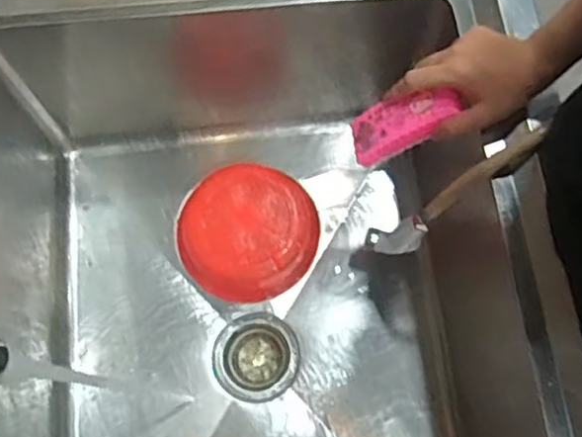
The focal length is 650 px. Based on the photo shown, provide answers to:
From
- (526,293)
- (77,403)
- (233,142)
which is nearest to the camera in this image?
(526,293)

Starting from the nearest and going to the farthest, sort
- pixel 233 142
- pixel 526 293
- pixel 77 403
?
pixel 526 293 < pixel 77 403 < pixel 233 142

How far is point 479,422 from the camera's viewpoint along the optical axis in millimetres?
784

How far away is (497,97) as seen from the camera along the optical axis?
600 mm

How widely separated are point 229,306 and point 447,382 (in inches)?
11.98

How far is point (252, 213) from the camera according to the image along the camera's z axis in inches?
34.13

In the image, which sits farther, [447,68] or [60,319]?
[60,319]

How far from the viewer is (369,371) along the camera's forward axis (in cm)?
87.3

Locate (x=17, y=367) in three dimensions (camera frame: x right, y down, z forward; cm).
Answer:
(-35.3, 19.3, 87.2)

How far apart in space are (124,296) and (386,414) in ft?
1.259

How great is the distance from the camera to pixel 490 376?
81.5 cm

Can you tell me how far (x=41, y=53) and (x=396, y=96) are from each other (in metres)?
0.403

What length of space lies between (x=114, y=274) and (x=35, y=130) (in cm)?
24.5

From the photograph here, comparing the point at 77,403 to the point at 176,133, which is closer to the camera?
the point at 77,403

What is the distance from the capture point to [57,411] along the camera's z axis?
2.842 feet

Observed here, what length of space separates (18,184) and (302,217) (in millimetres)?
404

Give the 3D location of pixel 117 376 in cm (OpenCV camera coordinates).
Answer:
(-22.4, 20.5, 86.7)

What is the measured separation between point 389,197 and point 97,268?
1.388 ft

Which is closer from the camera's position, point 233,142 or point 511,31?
point 511,31

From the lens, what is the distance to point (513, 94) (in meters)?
0.594

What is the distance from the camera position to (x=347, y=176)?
94.9cm

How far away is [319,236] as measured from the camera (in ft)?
2.999

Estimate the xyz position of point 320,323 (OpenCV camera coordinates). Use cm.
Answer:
(4.2, 14.3, 89.0)
